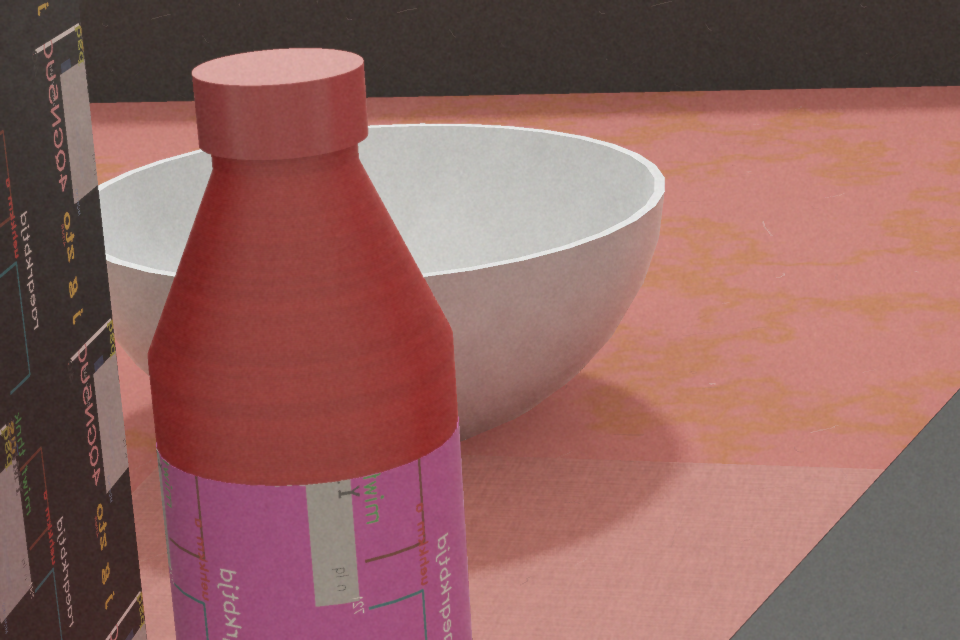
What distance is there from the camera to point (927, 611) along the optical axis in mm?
551

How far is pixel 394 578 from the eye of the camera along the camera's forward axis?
0.420 m

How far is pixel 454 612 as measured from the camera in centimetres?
43.5

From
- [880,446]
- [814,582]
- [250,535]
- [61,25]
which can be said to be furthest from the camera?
[880,446]

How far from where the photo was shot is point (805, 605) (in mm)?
558

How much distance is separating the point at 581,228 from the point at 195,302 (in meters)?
0.360

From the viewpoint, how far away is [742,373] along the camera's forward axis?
75.4cm

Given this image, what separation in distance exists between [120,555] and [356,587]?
150 mm

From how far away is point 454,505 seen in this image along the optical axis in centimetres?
43.2

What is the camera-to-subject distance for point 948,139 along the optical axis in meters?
1.023

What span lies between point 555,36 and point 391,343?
2.437 feet

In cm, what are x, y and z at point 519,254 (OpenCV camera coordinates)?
(1.3, -2.1, 77.9)

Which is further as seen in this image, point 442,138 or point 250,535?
point 442,138

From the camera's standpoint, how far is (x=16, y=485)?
48.9cm

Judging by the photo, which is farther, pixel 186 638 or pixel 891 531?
pixel 891 531

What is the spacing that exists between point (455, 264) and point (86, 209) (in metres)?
0.269

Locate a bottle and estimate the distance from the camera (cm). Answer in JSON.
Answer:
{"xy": [304, 380], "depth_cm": 40.5}

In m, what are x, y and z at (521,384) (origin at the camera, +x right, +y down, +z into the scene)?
(0.012, 0.018, 0.668)
